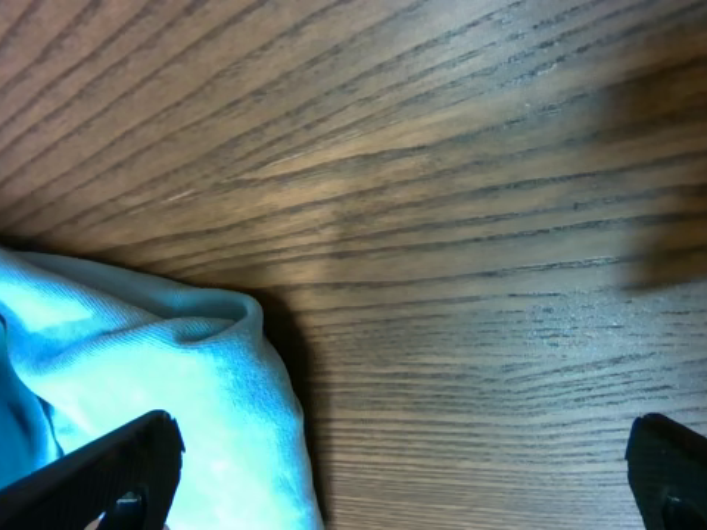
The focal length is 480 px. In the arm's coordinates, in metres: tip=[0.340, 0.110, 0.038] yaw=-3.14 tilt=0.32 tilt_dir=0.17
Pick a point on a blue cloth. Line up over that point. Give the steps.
Blue cloth: at (89, 336)
Spot straight below the gripper: (457, 312)
Gap right in the image ≈ -0.116 m
Gap up in the image ≈ -0.019 m
Image right, in the arm's axes = (cos(yaw), sin(yaw)) = (cos(-3.14), sin(-3.14)) = (-1.000, -0.002)
Image up, in the arm's axes = (-sin(yaw), cos(yaw)) = (0.002, -1.000)
Move = gap right × image right + gap up × image up = -0.116 × (-1.000, -0.002) + (-0.019) × (0.002, -1.000) = (0.116, 0.019) m
Target = tip + move = (0.340, 0.110) + (0.116, 0.019) = (0.456, 0.129) m
Length of the move = √(0.116² + 0.019²) = 0.118 m
Lined up to begin with (within 0.02 m)? 0.118 ≥ 0.02, so no
